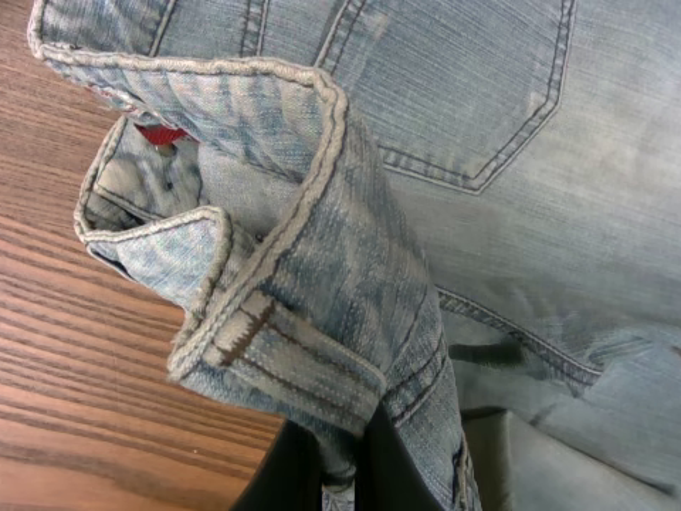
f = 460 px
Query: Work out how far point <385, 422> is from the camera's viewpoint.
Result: 8.0 centimeters
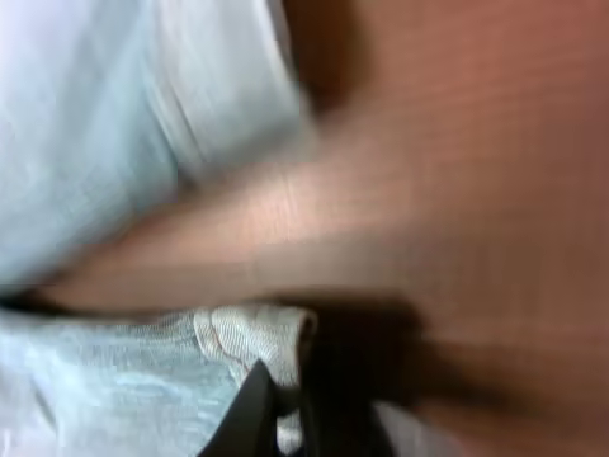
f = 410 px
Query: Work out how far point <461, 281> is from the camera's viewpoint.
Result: 8.2 centimeters
